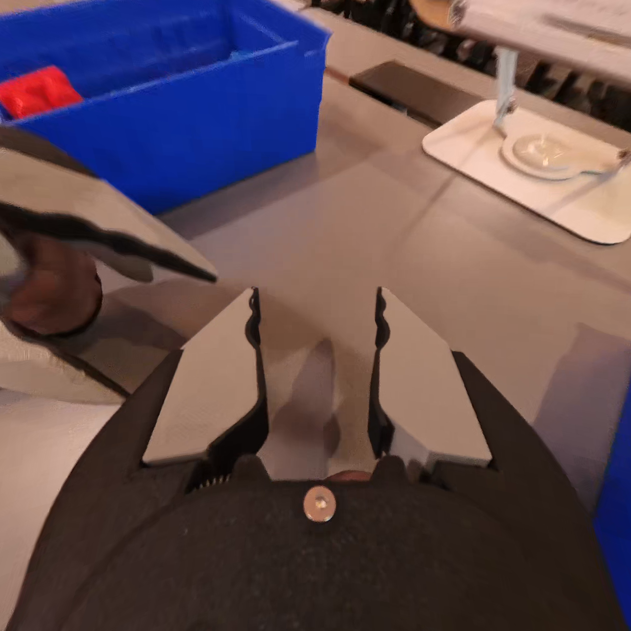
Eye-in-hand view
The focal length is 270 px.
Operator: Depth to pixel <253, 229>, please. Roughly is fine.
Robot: 0.27 m
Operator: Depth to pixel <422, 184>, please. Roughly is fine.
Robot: 0.29 m
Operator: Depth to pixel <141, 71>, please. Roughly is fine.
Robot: 0.33 m
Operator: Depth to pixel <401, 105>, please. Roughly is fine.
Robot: 0.38 m
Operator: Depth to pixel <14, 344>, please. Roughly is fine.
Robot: 0.09 m
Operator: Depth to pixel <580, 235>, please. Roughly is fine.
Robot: 0.25 m
